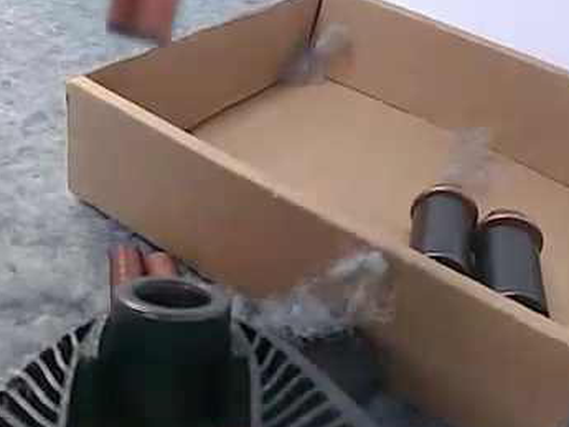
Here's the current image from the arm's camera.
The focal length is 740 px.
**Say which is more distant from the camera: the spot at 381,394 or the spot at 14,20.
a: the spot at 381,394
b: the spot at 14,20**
b

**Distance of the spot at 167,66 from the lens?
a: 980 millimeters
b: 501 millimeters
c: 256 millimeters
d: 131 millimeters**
c

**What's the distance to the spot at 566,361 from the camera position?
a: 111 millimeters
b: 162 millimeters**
b

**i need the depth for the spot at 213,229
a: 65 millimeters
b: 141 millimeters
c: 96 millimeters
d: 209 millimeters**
d

